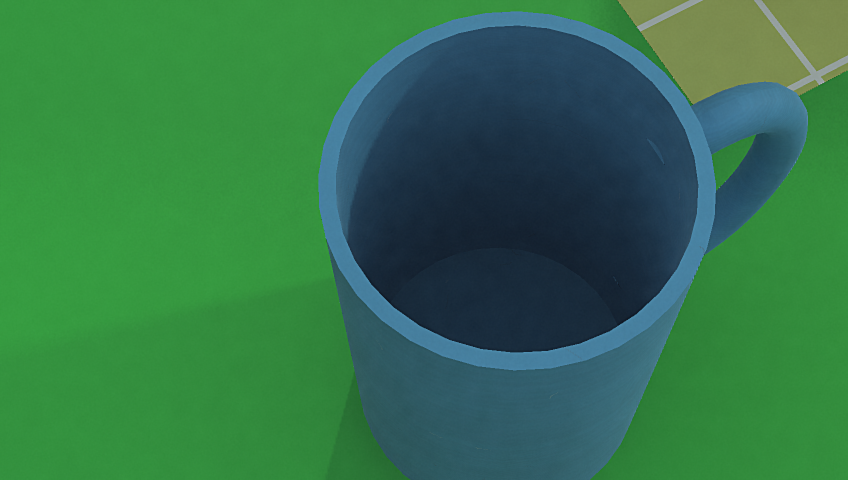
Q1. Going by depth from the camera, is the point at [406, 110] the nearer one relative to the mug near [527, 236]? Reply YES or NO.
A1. YES.

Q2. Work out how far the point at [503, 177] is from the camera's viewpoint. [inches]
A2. 12.0

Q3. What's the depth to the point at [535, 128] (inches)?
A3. 11.1

